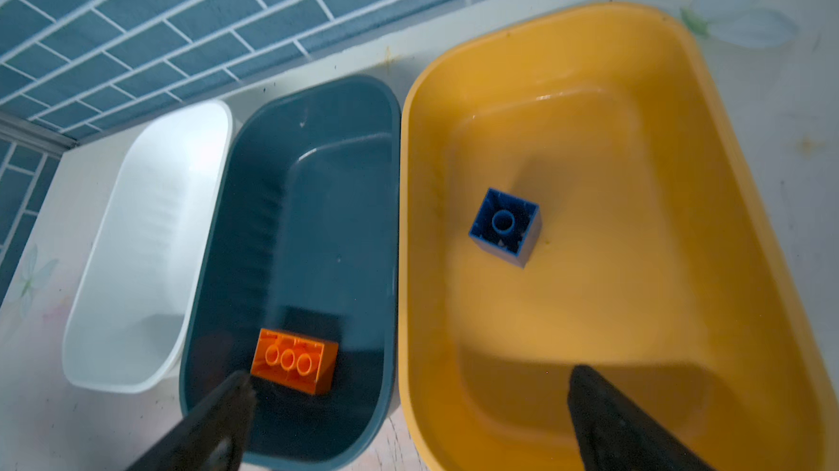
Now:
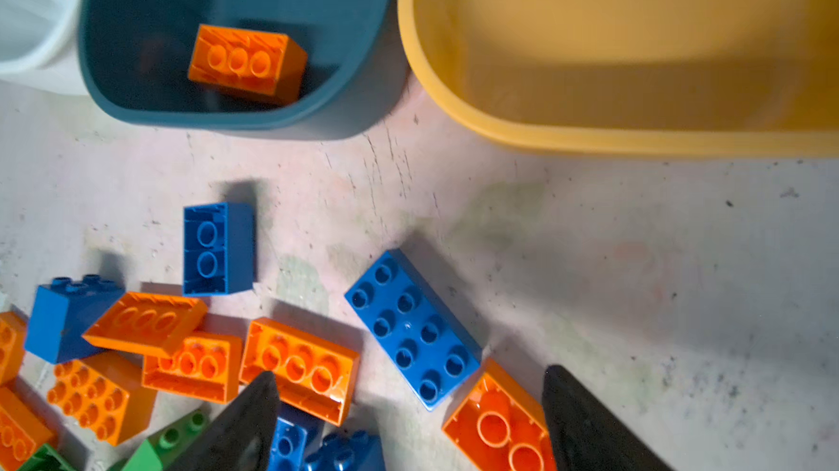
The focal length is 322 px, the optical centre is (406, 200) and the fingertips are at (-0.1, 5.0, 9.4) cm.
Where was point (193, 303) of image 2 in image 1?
out of view
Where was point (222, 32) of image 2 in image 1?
[277, 335]
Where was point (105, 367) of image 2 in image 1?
out of view
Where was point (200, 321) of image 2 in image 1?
out of view
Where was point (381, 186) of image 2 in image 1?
[402, 463]
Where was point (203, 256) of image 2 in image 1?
out of view
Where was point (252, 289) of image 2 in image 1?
out of view
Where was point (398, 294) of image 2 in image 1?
out of view
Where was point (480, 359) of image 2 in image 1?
out of view
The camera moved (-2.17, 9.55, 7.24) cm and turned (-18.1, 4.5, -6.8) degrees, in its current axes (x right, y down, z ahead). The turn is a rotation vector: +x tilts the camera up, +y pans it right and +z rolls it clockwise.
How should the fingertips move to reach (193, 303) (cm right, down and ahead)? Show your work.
In image 1: out of view, so can't triangulate
Depth ≈ 20.1 cm
Right of the camera ≈ -13.4 cm
Down from the camera ≈ 6.1 cm
From the fingertips = (right, down, depth) - fingertips = (-13.4, 6.1, 20.1) - (-0.1, 5.0, 9.4) = (-13.3, 1.1, 10.7) cm
Is that point where the fingertips would close? no
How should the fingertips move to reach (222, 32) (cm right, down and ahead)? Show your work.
In image 1: (277, 335)
Lens distortion: small, but non-square pixels can throw off triangulation
Depth ≈ 18.7 cm
Right of the camera ≈ -10.7 cm
Down from the camera ≈ -9.2 cm
From the fingertips = (right, down, depth) - fingertips = (-10.7, -9.2, 18.7) - (-0.1, 5.0, 9.4) = (-10.6, -14.2, 9.3) cm
Is that point where the fingertips would close? no
